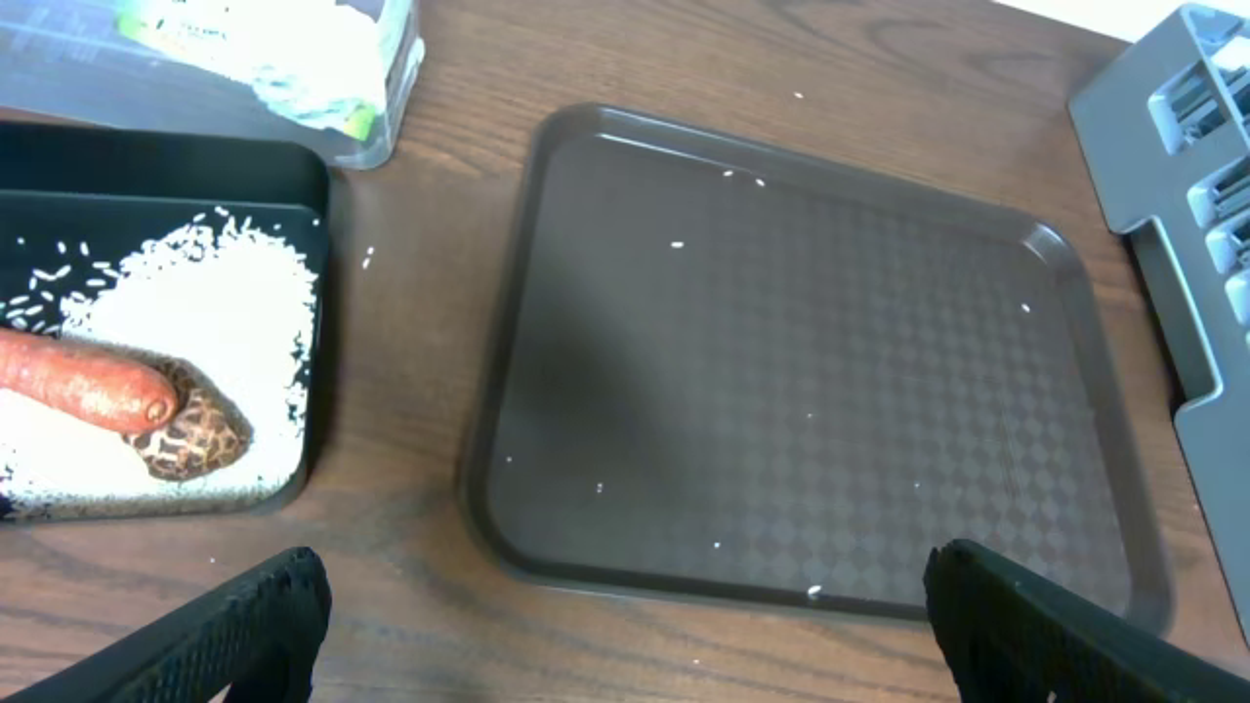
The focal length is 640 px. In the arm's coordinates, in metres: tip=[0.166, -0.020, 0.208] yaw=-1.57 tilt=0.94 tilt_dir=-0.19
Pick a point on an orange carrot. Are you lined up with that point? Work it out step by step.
Orange carrot: at (75, 377)
Where the gripper would land if lowered straight down: (504, 634)
Offset right in the picture ≈ -0.176 m
Offset up in the picture ≈ 0.085 m
Picture right, in the arm's axes = (cos(yaw), sin(yaw)) = (cos(-1.57), sin(-1.57)) = (0.001, -1.000)
Picture up, in the arm's axes = (-sin(yaw), cos(yaw)) = (1.000, 0.001)
Move = offset right × picture right + offset up × picture up = -0.176 × (0.001, -1.000) + 0.085 × (1.000, 0.001) = (0.085, 0.176) m
Goal = tip + move = (0.166, -0.020) + (0.085, 0.176) = (0.251, 0.156) m
Distance to move = √(0.085² + 0.176²) = 0.195 m
Lined up (within 0.02 m)? 0.195 ≥ 0.02, so no
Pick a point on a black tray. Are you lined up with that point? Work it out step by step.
Black tray: at (805, 393)
Where the gripper would land if lowered straight down: (504, 634)
Offset right in the picture ≈ 0.163 m
Offset up in the picture ≈ 0.134 m
Picture right, in the arm's axes = (cos(yaw), sin(yaw)) = (cos(-1.57), sin(-1.57)) = (0.001, -1.000)
Picture up, in the arm's axes = (-sin(yaw), cos(yaw)) = (1.000, 0.001)
Move = offset right × picture right + offset up × picture up = 0.163 × (0.001, -1.000) + 0.134 × (1.000, 0.001) = (0.134, -0.163) m
Goal = tip + move = (0.166, -0.020) + (0.134, -0.163) = (0.300, -0.183) m
Distance to move = √(0.134² + (-0.163)²) = 0.211 m
Lined up (within 0.02 m)? 0.211 ≥ 0.02, so no
